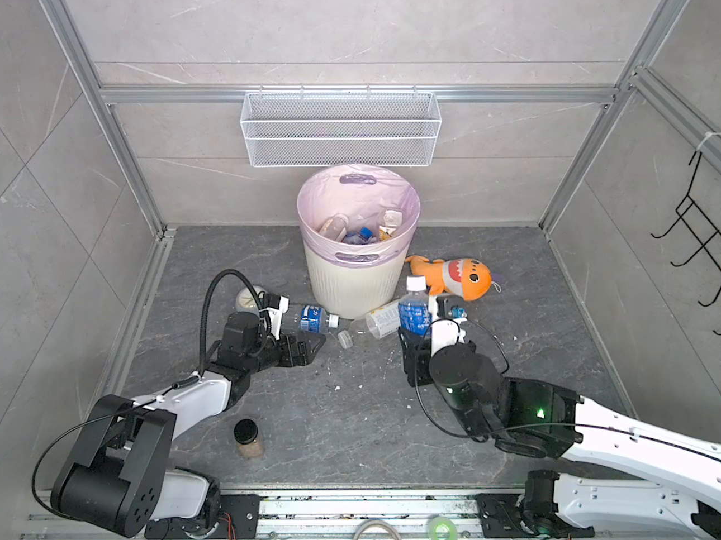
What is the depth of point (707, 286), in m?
0.752
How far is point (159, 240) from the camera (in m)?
1.258
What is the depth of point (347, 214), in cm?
103.5
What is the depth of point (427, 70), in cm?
90.6
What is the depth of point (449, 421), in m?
0.868
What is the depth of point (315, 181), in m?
0.924
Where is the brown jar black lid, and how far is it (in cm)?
(245, 431), 76.6 cm
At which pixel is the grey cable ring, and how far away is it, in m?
(376, 522), 0.731 m
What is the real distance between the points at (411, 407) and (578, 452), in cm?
45.7
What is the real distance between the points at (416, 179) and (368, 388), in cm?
57.0
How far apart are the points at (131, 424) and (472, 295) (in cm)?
77.9
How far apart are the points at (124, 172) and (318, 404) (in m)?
0.772
